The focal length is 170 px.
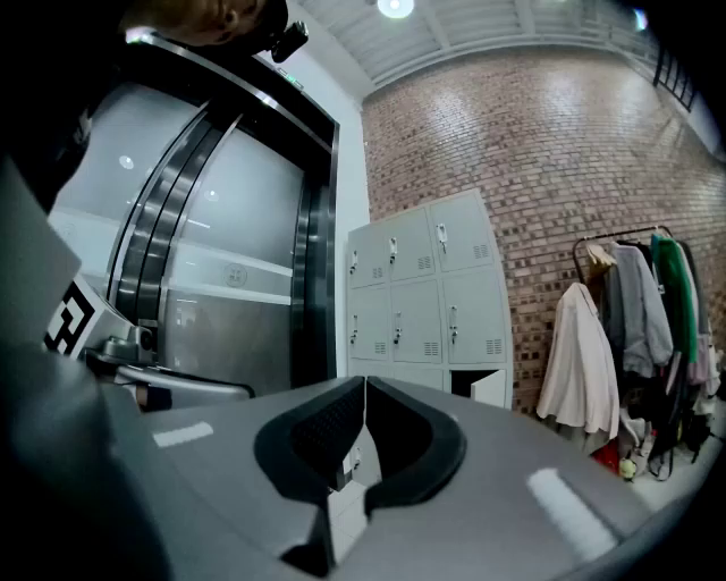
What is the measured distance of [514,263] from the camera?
97.0 centimetres

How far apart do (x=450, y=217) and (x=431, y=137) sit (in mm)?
1493

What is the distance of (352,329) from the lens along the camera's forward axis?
1081 millimetres

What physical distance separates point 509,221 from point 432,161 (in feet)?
3.265

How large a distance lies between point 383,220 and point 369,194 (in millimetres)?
958

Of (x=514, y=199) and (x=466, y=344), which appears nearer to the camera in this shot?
(x=466, y=344)

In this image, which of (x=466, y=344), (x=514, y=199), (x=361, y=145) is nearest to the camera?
(x=466, y=344)

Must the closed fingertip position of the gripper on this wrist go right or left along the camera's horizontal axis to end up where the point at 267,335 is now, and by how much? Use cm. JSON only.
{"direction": "left", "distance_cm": 55.4}

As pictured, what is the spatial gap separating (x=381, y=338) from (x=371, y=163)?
2117mm

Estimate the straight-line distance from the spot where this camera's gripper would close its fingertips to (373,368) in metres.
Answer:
0.939

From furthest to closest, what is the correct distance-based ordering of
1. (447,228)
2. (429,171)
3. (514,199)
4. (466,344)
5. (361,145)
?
(361,145)
(429,171)
(514,199)
(447,228)
(466,344)

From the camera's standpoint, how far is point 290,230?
3.756 ft

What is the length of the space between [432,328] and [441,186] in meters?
1.322

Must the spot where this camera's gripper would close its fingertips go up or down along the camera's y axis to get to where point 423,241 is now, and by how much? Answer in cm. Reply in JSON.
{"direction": "up", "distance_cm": 32.6}

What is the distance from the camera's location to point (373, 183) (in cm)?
182.2

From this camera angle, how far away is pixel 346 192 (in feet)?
4.651

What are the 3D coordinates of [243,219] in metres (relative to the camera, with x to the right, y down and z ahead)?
(-0.732, -0.422, 0.872)

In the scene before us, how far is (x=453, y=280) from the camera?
80.3cm

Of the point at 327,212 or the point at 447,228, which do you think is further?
the point at 327,212

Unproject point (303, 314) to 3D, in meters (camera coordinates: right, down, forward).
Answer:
(-0.410, 0.175, 1.115)

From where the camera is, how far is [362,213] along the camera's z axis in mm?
1595

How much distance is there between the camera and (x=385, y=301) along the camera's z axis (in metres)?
0.994

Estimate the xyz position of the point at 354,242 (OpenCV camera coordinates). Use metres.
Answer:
(-0.070, -0.339, 1.213)

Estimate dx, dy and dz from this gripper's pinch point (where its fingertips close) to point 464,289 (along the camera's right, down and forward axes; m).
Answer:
(0.495, -0.049, 0.658)

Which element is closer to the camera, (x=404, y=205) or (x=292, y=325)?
(x=292, y=325)

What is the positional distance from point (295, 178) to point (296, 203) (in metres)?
0.255

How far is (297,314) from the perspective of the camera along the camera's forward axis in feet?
3.537
